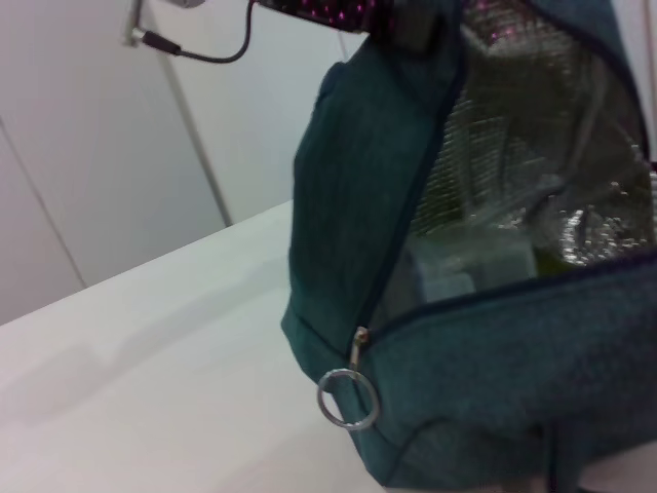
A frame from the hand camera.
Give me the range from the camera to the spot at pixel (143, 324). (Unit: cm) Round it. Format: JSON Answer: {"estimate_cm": 66}
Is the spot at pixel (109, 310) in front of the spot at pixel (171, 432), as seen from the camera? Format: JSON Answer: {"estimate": false}
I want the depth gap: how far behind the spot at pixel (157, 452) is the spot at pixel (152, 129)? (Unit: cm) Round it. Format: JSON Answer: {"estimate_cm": 107}
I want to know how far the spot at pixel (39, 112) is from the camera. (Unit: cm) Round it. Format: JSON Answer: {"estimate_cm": 143}
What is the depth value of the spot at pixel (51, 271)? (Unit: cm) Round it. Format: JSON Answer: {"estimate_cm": 154}
